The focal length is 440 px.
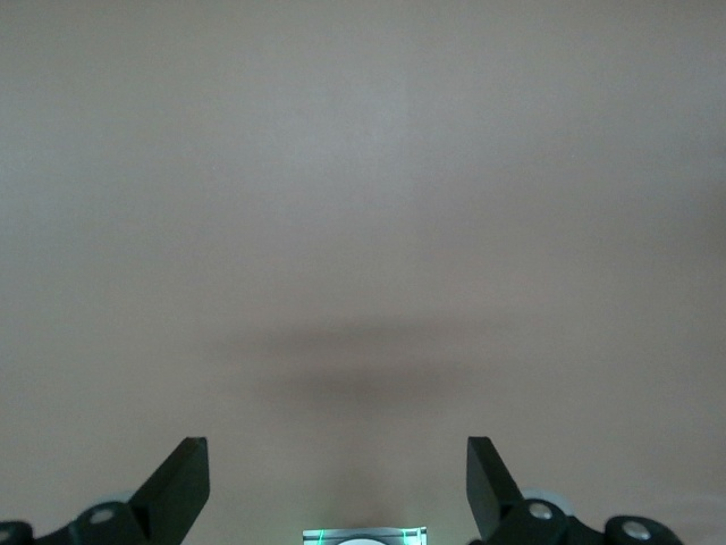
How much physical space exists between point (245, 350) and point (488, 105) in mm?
475

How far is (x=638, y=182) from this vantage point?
0.591m

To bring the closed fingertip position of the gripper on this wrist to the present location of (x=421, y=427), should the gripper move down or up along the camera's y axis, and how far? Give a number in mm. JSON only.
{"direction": "down", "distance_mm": 161}

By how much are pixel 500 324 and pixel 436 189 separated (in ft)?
0.695

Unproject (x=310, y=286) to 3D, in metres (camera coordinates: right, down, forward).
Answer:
(-0.079, 0.013, 0.618)

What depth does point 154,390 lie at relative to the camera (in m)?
0.645

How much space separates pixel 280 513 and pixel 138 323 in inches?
14.24

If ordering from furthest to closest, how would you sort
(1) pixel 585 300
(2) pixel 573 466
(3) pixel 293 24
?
(2) pixel 573 466
(1) pixel 585 300
(3) pixel 293 24

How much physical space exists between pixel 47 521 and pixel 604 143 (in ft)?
3.260

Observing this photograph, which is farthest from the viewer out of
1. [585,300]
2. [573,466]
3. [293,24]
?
[573,466]

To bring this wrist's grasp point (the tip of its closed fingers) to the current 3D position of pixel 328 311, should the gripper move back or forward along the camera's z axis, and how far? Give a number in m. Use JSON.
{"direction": "forward", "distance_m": 0.460}

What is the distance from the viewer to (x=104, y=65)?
0.572 meters

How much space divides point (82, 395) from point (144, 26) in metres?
0.525

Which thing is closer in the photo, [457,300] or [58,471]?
[457,300]

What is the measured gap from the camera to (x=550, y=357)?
63.3 centimetres

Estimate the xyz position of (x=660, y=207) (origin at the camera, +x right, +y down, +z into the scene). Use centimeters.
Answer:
(40.3, -9.6, 59.7)

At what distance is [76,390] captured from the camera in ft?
2.121

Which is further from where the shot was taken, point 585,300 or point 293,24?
point 585,300

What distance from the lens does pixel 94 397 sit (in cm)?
64.8

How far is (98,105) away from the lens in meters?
0.580

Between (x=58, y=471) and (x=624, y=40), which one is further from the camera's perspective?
(x=58, y=471)

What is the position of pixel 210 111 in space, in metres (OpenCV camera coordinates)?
(-0.207, -0.220, 0.580)

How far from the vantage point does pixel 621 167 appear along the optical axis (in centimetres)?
58.8

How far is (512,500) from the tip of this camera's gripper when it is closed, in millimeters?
70

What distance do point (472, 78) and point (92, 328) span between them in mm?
633

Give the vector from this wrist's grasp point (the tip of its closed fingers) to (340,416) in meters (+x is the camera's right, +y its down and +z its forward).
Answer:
(-0.028, 0.143, 0.486)

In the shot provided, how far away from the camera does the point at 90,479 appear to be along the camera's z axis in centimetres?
67.0
